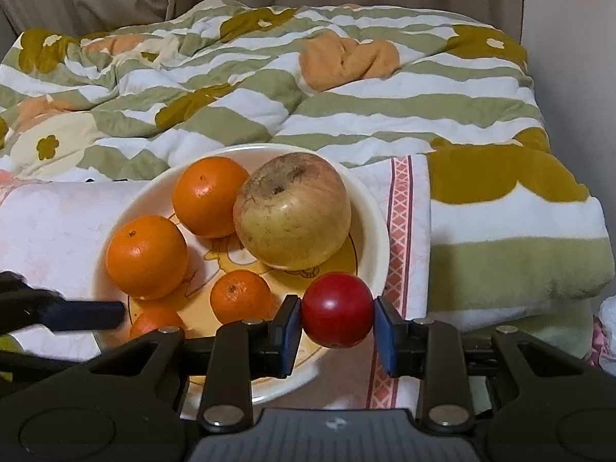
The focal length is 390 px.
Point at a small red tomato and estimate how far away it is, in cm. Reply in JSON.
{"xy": [336, 306], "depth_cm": 13.0}
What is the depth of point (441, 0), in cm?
115.8
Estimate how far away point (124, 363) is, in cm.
7.5
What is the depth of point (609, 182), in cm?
61.2
